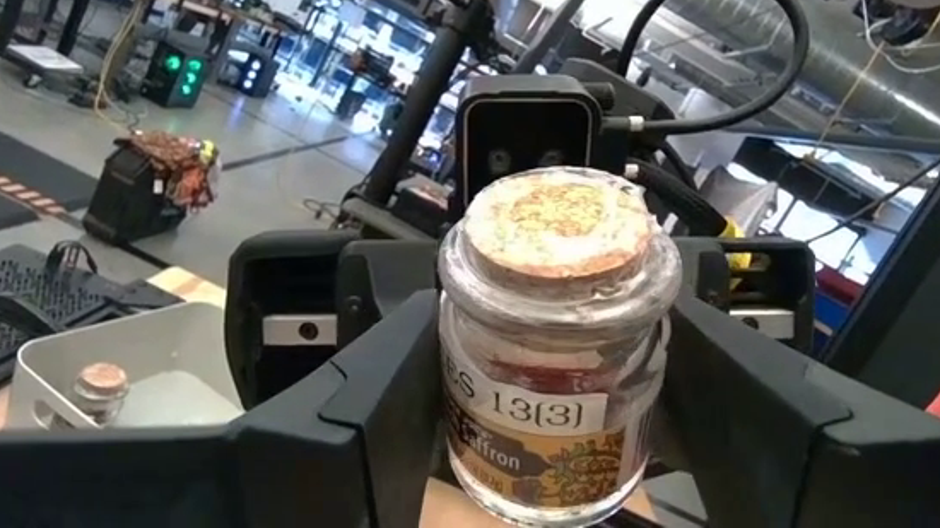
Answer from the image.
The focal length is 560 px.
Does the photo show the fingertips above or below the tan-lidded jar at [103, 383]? above
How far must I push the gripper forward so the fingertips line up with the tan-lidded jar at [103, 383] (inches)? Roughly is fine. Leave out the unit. 10
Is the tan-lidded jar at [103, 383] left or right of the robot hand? left
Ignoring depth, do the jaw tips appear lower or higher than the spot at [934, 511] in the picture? higher
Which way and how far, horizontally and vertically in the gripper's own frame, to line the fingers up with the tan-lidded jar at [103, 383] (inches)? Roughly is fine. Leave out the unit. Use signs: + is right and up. [-12, -8]
